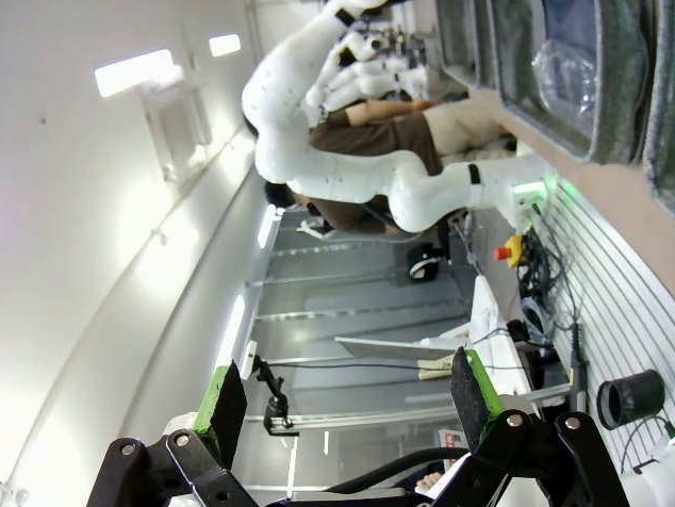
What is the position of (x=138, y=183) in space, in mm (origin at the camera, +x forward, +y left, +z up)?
(2336, 1317, 471)

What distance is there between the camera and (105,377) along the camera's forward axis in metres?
1.86

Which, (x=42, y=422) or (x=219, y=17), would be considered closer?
(x=42, y=422)

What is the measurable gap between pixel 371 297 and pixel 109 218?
9.779 ft

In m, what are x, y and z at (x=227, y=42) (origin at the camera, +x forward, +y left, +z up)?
(3.991, 1.283, 2.489)

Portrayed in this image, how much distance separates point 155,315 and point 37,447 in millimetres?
1260

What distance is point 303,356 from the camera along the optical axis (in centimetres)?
395.1

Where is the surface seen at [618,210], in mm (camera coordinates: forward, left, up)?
(390, -345, 55)

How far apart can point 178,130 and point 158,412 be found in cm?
212.7

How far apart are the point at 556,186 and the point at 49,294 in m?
2.09

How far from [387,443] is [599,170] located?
3.13 m

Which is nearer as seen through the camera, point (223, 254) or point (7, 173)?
point (7, 173)

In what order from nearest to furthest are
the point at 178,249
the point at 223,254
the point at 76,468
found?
the point at 76,468 → the point at 178,249 → the point at 223,254

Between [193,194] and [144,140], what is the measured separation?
2.430ft

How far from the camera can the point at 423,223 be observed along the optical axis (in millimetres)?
914

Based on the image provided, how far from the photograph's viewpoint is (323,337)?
4.08 meters

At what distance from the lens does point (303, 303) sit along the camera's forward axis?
438.3cm

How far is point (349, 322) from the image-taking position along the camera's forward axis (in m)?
4.17

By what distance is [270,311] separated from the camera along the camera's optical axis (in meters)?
4.33

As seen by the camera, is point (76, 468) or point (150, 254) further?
point (150, 254)

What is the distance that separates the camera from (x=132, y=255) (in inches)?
87.62

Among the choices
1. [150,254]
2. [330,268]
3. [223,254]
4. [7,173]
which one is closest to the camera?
[7,173]

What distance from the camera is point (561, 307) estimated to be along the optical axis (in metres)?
0.84
